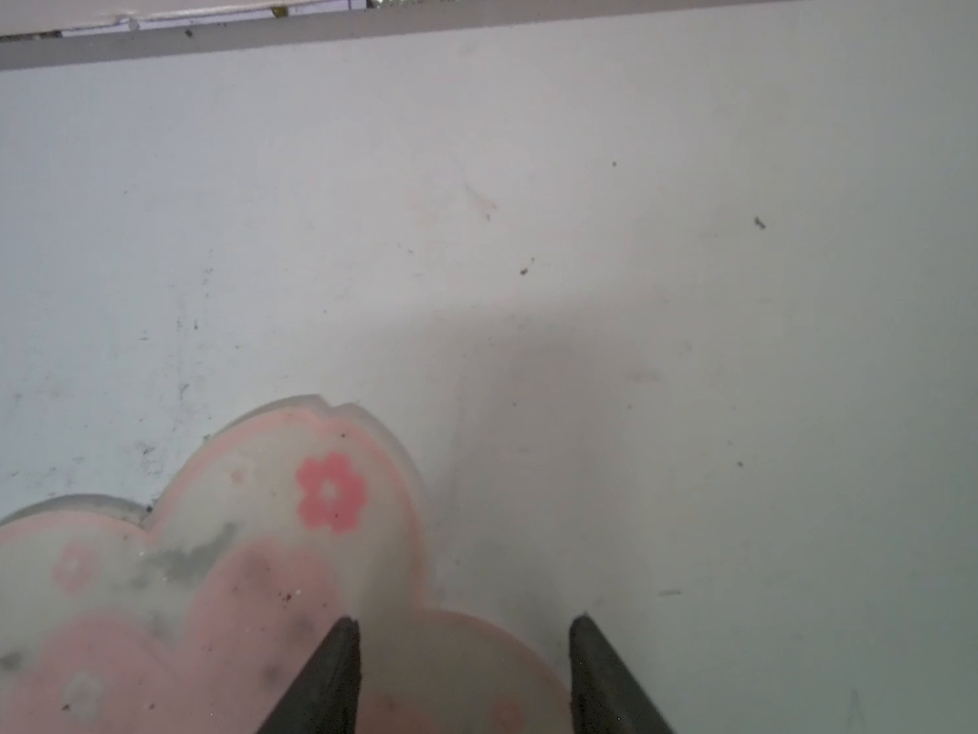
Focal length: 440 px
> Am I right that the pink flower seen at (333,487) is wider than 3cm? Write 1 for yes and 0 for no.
0
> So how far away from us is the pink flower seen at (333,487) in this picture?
105mm.
